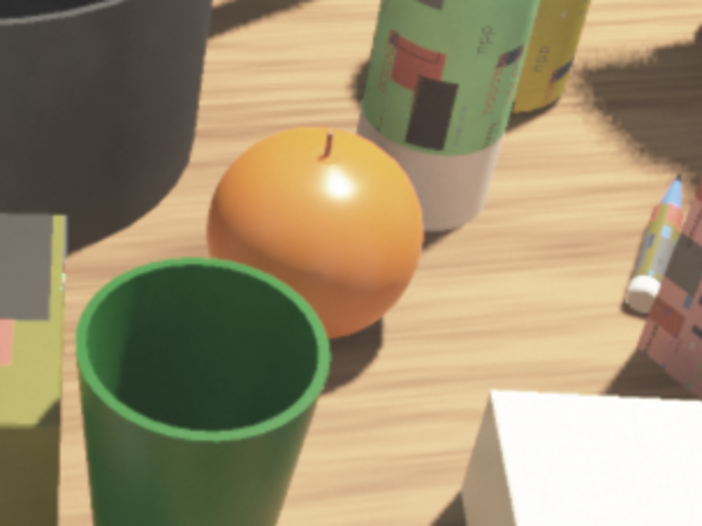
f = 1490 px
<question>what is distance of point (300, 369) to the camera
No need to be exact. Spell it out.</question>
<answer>forty-two centimetres</answer>
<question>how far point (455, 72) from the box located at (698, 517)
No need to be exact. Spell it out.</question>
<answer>twenty centimetres</answer>
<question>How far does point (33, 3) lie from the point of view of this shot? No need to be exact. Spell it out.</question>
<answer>seventy-one centimetres</answer>
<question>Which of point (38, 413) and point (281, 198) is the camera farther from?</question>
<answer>point (281, 198)</answer>
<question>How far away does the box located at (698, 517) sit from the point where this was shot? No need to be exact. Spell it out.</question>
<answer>forty-seven centimetres</answer>
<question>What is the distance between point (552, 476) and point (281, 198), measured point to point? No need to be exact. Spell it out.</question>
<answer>fourteen centimetres</answer>
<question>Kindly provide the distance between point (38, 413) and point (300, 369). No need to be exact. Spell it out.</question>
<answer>eight centimetres</answer>
